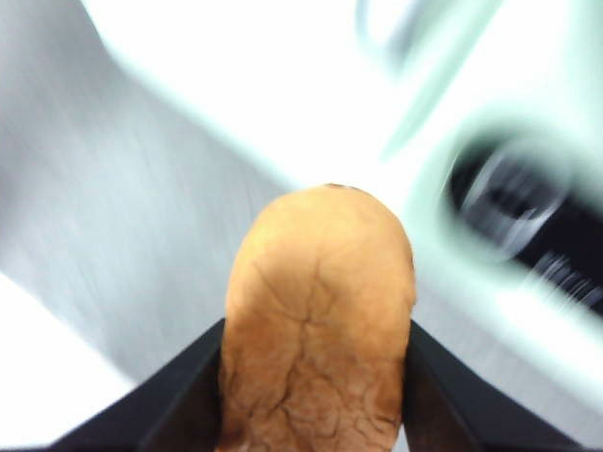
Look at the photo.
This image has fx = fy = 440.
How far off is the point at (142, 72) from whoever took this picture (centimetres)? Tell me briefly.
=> The point at (142, 72) appears at a camera distance of 29.6 cm.
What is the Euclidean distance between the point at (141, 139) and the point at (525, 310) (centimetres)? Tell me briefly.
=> A string stretched from the point at (141, 139) to the point at (525, 310) would measure 25.5 cm.
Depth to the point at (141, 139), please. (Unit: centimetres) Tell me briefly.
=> In this image, the depth of the point at (141, 139) is roughly 30.3 cm.
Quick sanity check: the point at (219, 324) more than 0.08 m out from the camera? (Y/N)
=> Y.
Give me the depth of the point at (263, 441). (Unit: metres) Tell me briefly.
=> The camera sees the point at (263, 441) at a depth of 0.100 m.
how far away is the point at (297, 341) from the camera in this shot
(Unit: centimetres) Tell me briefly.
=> Looking through the camera, the point at (297, 341) is about 9.8 cm away.
